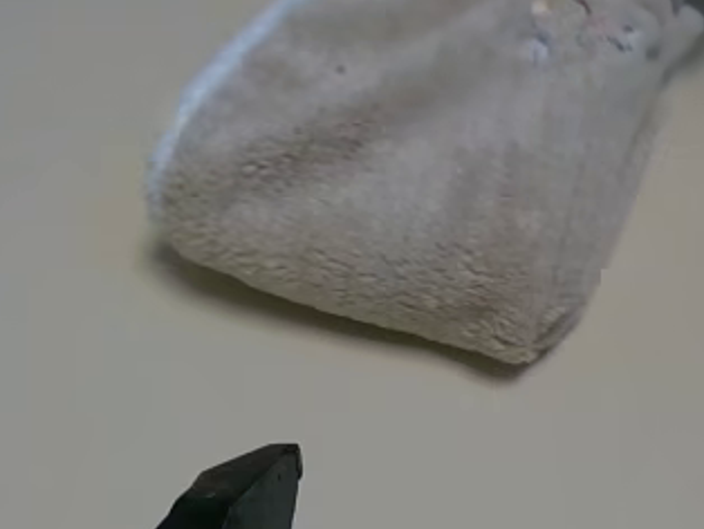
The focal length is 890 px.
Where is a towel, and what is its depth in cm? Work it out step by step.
Location: (413, 151)
Edge pixels: (259, 20), (638, 178)
Size in pixels = √((638 - 259)² + (178 - 20)²) = 411 px
Actual size ≈ 13.1 cm
Distance = focal length · actual size / size in pixels = 890 · 13.1 / 411 = 28.4 cm
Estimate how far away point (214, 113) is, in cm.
25.5
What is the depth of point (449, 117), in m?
0.268
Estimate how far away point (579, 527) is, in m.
0.215
